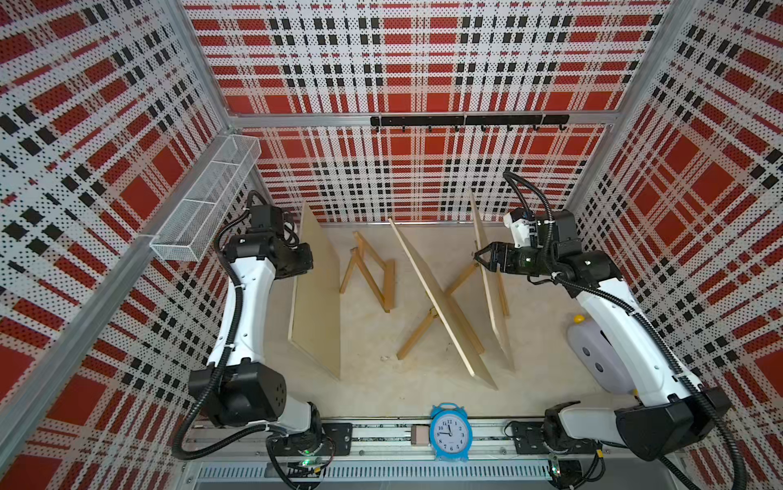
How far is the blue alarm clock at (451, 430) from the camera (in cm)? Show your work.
Actual size: about 10.1 cm
Endpoints: (430, 430), (472, 430)
Size in pixels = 472 - 430 = 42 px
Focal length: about 300 px
Distance = focal length * actual size / size in pixels = 300 * 10.1 / 42 = 72.1 cm
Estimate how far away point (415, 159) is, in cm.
105.3
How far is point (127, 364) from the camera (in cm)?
59.9
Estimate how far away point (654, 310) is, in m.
0.817
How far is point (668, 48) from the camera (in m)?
0.760
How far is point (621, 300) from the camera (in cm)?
45.0
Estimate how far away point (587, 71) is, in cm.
82.7
